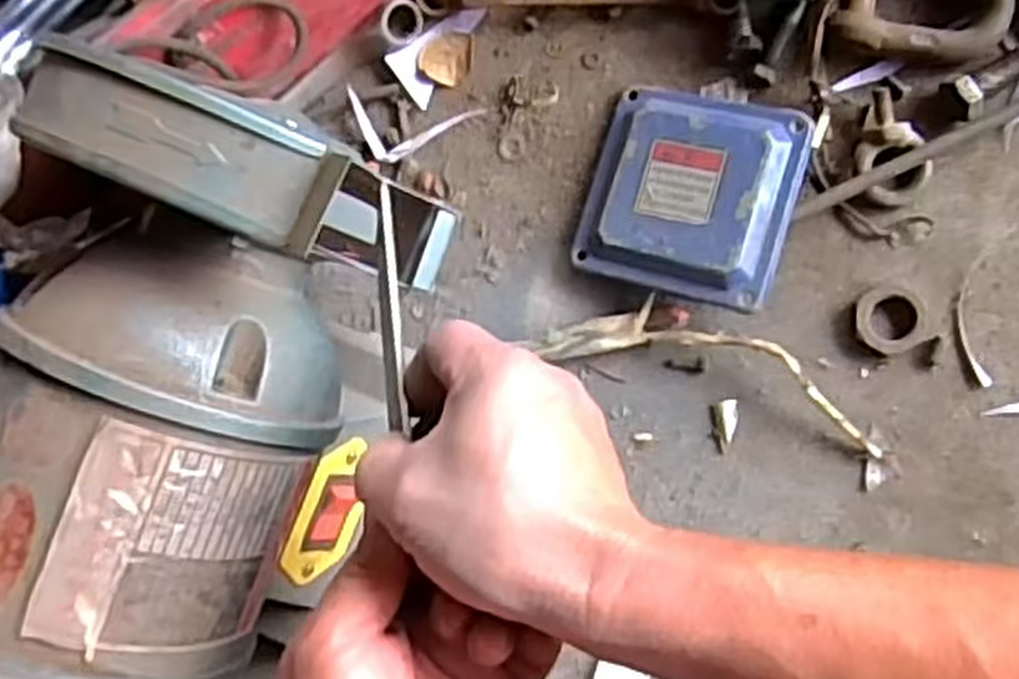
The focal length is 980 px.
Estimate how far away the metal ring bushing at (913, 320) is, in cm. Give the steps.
Edges: (853, 321), (928, 321)
True size ≈ 4.0 cm
Apparent size = 928 - 853 = 75 px
Distance from the camera = focal length · true size / apparent size = 980 · 4.0 / 75 = 52.3 cm
